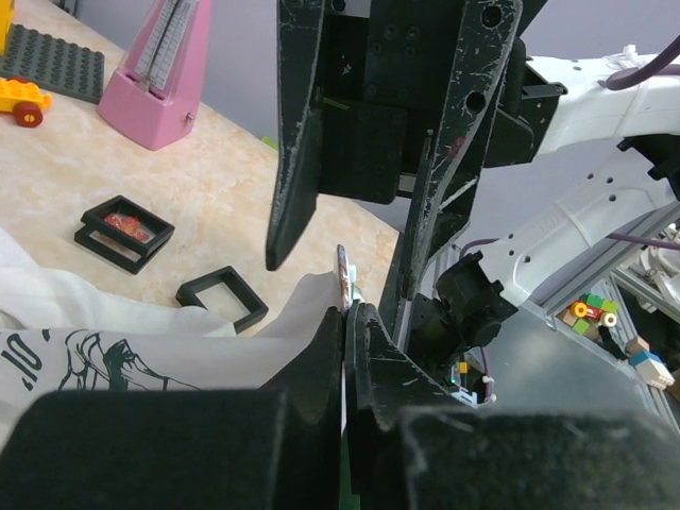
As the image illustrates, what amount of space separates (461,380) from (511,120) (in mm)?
416

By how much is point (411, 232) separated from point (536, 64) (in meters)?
0.247

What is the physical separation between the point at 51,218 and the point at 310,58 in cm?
39.6

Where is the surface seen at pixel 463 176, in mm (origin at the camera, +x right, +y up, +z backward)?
(56, 36, -207)

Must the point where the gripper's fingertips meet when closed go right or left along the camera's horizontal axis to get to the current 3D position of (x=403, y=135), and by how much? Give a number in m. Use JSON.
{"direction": "right", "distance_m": 0.025}

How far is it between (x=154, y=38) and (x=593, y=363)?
0.886 m

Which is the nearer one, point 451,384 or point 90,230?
point 90,230

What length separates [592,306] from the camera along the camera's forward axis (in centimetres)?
88.9

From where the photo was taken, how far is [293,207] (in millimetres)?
183

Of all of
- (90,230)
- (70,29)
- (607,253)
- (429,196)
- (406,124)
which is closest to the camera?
(429,196)

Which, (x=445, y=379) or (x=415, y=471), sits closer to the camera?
(x=415, y=471)

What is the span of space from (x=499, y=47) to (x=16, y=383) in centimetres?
35.0

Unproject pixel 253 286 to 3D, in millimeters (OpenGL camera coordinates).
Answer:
(-101, -37, -542)

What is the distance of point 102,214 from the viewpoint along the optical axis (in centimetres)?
47.2

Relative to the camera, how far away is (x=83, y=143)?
0.561m

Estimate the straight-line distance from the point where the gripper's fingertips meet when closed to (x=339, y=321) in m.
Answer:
0.020

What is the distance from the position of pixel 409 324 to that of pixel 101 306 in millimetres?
378

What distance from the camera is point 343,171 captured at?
0.228 metres

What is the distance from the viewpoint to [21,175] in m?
0.483

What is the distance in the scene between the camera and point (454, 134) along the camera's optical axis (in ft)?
0.585

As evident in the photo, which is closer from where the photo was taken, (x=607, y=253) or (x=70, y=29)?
(x=70, y=29)

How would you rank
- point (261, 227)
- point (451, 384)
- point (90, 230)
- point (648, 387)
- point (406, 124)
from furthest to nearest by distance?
point (648, 387), point (261, 227), point (451, 384), point (90, 230), point (406, 124)

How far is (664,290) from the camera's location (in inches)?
51.43

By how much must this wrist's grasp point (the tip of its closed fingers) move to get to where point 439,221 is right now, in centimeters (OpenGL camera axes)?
(4.2, 3.5, -6.4)

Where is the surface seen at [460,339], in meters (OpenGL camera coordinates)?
(0.147, -0.102, -0.553)

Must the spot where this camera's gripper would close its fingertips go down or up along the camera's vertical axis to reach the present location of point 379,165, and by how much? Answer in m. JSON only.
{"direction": "up", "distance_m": 0.063}

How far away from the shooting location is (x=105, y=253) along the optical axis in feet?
1.517
